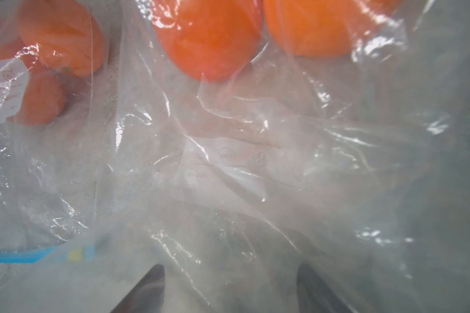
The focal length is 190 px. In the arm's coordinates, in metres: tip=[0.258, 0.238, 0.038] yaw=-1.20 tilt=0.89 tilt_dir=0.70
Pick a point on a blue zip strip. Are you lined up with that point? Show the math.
Blue zip strip: pixel (31, 255)
Going straight down, the gripper lands at: (247, 262)
Error right in the picture ~ -0.235 m
Error up in the picture ~ -0.005 m, ignoring height (the point only appears above the landing spot because of the viewpoint)
Picture right, in the arm's axes = (cos(yaw), sin(yaw)) = (cos(-1.20), sin(-1.20)) = (0.362, -0.932)
Picture up, in the arm's axes = (-sin(yaw), cos(yaw)) = (0.932, 0.362)
Move = error right * picture right + error up * picture up = -0.235 * (0.362, -0.932) + (-0.005) * (0.932, 0.362) = (-0.090, 0.217) m
Target = tip + move = (0.258, 0.238) + (-0.090, 0.217) = (0.168, 0.455) m
Distance to move = sqrt((-0.090)**2 + 0.217**2) = 0.235 m
Lined up (within 0.02 m)? 0.235 >= 0.02, so no
